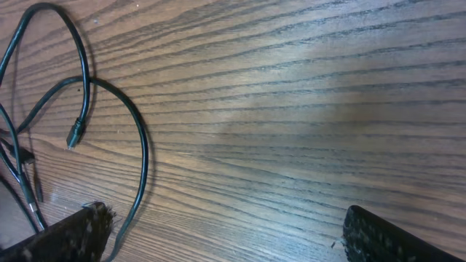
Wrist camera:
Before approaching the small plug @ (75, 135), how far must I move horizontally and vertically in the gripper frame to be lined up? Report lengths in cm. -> left 14.6 and down 2.4
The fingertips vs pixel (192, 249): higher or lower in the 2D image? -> higher
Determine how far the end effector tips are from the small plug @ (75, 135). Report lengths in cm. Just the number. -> 19.4
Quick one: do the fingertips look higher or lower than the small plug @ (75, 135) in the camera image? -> lower
